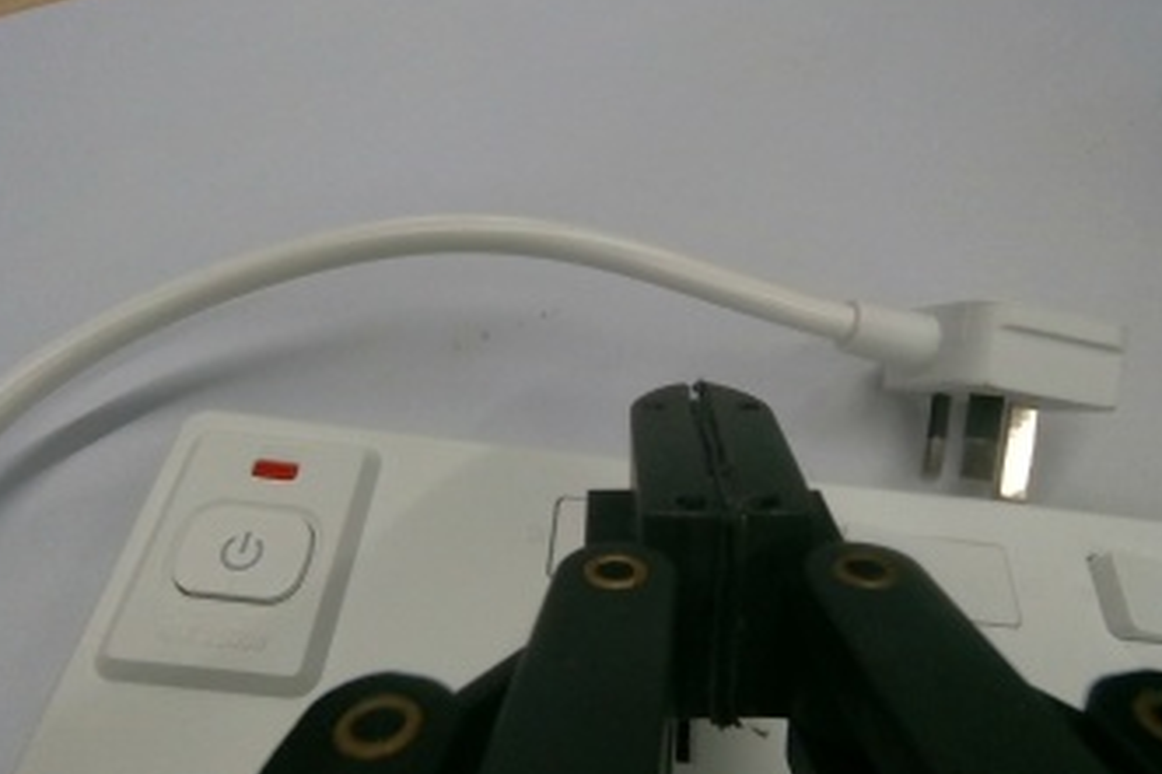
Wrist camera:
### From the camera's view, to reach the power button at (243,562), which way must the plug at (1027,358) travel horizontally?
Left

### Which way, up or down in the image, would the power strip at (341,555) have to slide to end up at the plug at (1027,358)?
Up

### left or right: which way does the power strip at (341,555) go to reach the plug at (1027,358)?
Right

